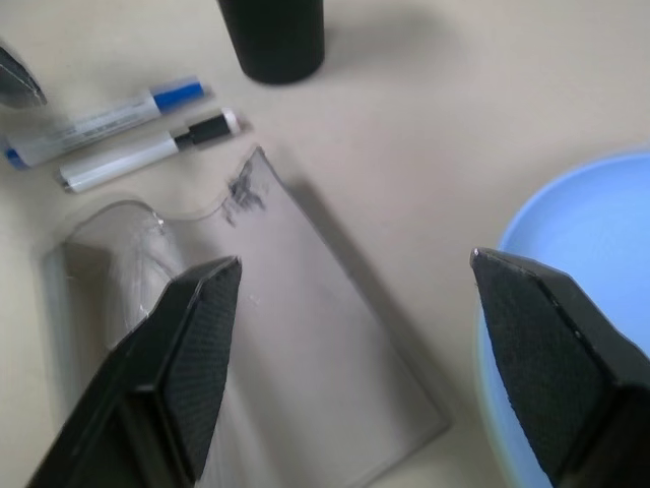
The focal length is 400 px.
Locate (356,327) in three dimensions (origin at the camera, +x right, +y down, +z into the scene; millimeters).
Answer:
(17, 38, 182)

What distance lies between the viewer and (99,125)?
0.263 m

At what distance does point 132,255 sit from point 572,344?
8.03 inches

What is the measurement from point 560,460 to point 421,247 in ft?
0.464

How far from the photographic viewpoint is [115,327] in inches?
7.52

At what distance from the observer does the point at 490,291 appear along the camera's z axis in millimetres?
93

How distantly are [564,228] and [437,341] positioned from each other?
0.082 meters

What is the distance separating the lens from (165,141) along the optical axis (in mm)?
247

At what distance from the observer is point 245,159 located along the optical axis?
0.803 ft

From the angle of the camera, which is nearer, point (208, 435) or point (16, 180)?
point (208, 435)

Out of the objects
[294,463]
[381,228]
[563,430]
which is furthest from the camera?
[381,228]

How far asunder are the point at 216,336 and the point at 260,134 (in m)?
0.197

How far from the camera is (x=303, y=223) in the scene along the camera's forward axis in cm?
21.0

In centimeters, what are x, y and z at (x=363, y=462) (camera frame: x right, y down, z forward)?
(1.7, 8.5, 15.5)

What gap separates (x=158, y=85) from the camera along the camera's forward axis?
0.288 metres

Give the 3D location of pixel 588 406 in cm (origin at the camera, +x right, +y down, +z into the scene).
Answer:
(4.1, 2.5, 6.1)

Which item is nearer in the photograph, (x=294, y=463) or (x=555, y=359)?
(x=555, y=359)

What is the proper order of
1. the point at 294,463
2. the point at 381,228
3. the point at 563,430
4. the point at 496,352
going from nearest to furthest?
the point at 563,430, the point at 496,352, the point at 294,463, the point at 381,228

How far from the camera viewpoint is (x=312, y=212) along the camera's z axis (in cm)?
21.8

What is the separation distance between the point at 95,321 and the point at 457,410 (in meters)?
0.170

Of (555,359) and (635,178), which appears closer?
(555,359)

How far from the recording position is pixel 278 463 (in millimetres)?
155

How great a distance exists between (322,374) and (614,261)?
14.3 cm
